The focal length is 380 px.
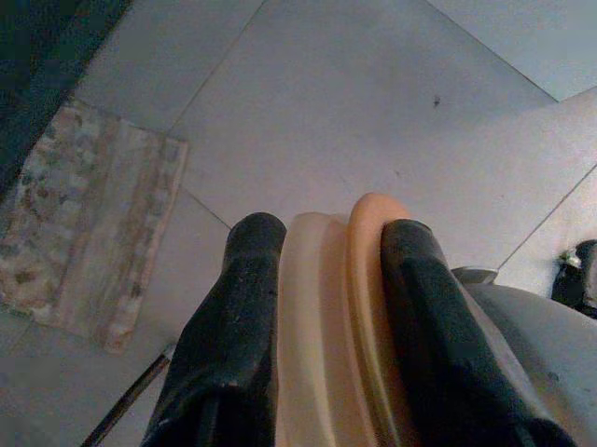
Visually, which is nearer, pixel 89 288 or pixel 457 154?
pixel 457 154

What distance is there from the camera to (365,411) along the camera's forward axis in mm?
64

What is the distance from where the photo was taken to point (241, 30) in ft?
2.136

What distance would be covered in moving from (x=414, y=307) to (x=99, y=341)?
807 mm

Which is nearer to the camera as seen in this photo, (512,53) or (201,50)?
(512,53)

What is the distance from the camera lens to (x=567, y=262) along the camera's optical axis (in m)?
0.591

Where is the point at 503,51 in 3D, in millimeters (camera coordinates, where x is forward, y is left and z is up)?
(565, -304, 257)

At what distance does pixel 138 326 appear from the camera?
720 millimetres

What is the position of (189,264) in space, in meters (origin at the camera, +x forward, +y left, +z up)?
(0.702, 0.208, -0.078)

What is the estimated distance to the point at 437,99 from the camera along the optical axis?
607 millimetres

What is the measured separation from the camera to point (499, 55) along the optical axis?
1.895 feet

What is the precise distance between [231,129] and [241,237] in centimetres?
61.1

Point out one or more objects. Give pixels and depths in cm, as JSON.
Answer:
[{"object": "grey tiled floor", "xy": [374, 102], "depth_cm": 62.5}]

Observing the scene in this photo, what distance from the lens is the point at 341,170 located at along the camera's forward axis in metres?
0.644

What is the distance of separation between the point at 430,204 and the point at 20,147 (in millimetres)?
748

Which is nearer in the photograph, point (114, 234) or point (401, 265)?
point (401, 265)

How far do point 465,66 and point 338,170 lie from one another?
0.259 m

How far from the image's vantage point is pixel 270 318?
6.5 centimetres
